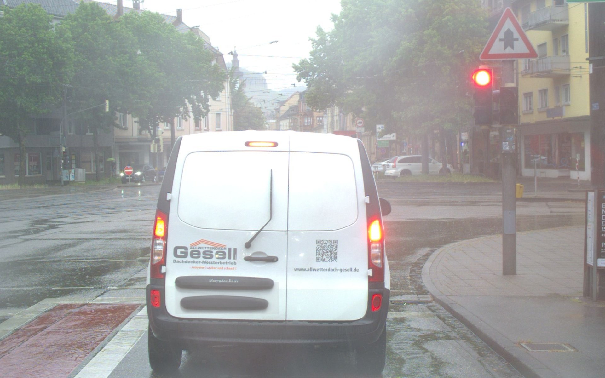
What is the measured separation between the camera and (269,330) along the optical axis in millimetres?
7363

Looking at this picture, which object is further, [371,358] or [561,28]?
[561,28]

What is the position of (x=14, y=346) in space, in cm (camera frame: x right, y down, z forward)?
(-244, 136, 918)

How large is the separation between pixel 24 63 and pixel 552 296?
69363 mm

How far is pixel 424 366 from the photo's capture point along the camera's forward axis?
742cm

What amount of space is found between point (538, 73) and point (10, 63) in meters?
69.3

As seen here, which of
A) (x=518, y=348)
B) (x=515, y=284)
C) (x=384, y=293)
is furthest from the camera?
(x=515, y=284)

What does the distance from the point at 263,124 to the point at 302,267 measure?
102 cm

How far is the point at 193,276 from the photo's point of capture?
7.44 metres

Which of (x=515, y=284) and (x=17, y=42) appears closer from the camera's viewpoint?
(x=515, y=284)

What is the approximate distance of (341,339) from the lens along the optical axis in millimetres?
7360

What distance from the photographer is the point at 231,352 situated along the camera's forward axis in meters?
7.44

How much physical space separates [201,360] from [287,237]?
1.03 m

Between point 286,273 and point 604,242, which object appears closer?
point 286,273

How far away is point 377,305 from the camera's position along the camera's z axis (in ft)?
23.8

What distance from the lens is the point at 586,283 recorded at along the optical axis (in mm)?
14802

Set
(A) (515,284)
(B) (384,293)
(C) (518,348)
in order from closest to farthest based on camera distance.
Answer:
(B) (384,293), (C) (518,348), (A) (515,284)

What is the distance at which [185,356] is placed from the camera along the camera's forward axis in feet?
24.4

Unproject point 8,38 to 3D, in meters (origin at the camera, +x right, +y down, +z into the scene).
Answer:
(-20.82, -10.42, 77.02)

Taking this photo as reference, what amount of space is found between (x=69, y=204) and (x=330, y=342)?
2020 mm

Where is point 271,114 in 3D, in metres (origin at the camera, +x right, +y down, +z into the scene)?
(-0.20, -0.48, 7.47)

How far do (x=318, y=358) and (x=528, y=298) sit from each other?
20.1ft

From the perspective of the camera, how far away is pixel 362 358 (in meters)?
7.66
